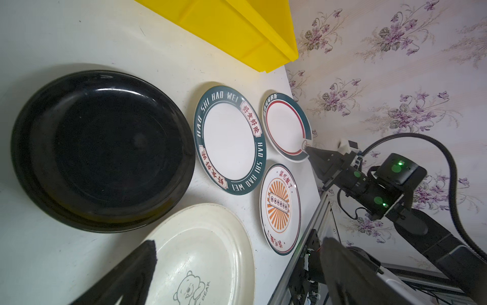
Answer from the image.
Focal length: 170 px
In which direction and by how much should the end effector translate sideways to align with the black plate at (x=102, y=150)? Use a full sentence. Taken left-right from the claw, the black plate at (x=102, y=150) is located 13.2 centimetres left.
In the robot's wrist image, does the tool tip move up or down to aim at the black plate at (x=102, y=150)? Use a full sentence. Pointing the TCP at the black plate at (x=102, y=150) means moving it in the image up.
distance from camera to the black plate at (x=102, y=150)? Use a full sentence. The distance between the camera and the black plate at (x=102, y=150) comes out to 16.6 centimetres.
